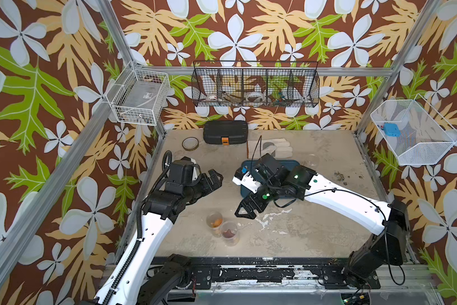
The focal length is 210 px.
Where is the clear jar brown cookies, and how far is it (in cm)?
(230, 233), 79.4 cm
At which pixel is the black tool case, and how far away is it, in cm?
(227, 132), 115.1 cm
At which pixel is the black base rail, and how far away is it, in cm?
(321, 272), 77.0 cm
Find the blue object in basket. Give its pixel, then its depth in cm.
(391, 130), 87.7 cm
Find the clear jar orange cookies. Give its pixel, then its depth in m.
(215, 221), 0.825 m
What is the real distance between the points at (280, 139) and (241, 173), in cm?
58.0
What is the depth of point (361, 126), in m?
1.222
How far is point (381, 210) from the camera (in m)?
0.444
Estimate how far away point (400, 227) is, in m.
0.477
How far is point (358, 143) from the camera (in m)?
1.221
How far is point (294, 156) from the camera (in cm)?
111.8
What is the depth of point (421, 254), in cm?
81.7
